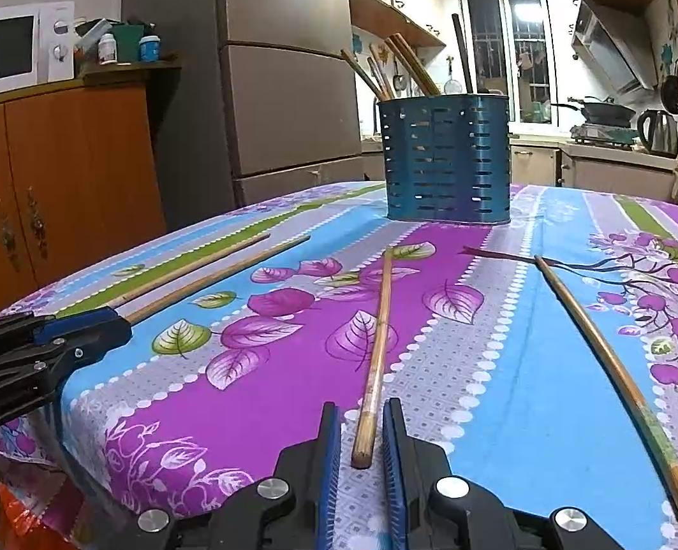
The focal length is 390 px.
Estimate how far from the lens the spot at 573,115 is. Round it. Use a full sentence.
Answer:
The distance between the lens and the spot at 573,115 is 268cm.
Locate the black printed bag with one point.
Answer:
I can't answer that: there isn't a black printed bag in the photo.
